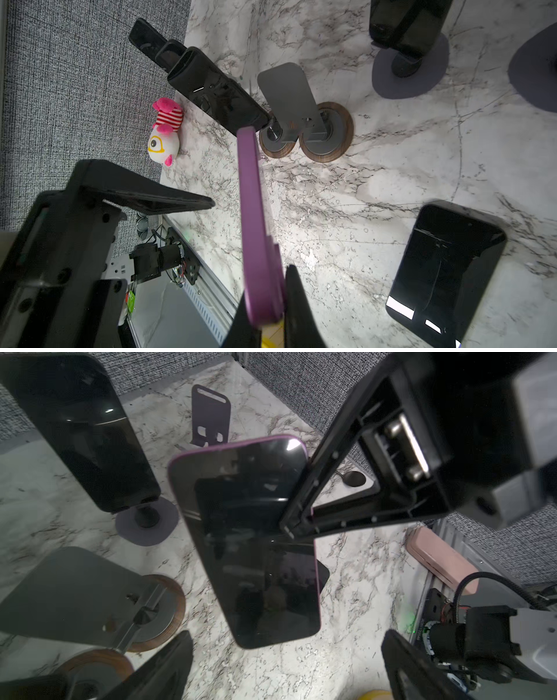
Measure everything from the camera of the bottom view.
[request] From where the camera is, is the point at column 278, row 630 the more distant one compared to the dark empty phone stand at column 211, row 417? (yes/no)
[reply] no
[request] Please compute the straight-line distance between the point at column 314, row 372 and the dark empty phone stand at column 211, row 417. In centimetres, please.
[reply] Straight line: 33.7 cm.
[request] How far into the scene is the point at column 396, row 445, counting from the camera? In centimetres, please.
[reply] The point at column 396, row 445 sits about 8.3 cm away.
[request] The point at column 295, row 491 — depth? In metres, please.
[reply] It's 0.106 m away.
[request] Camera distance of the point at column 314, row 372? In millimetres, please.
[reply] About 493 mm.
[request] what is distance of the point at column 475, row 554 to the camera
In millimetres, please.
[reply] Looks like 514 mm.
